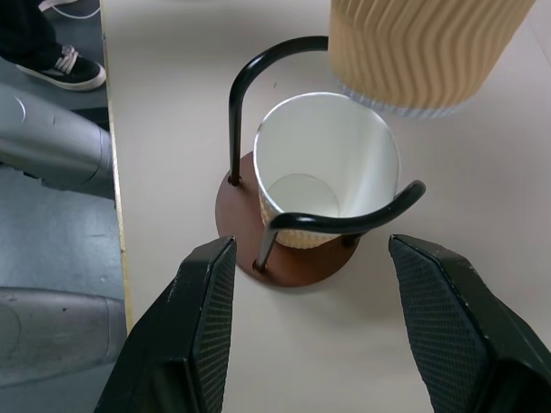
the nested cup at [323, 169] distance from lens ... 24 cm
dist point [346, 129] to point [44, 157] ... 33 cm
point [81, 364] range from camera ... 34 cm
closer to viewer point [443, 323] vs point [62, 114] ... point [443, 323]
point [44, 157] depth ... 37 cm
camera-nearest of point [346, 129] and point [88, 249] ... point [346, 129]
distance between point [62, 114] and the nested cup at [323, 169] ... 31 cm
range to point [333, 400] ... 23 cm
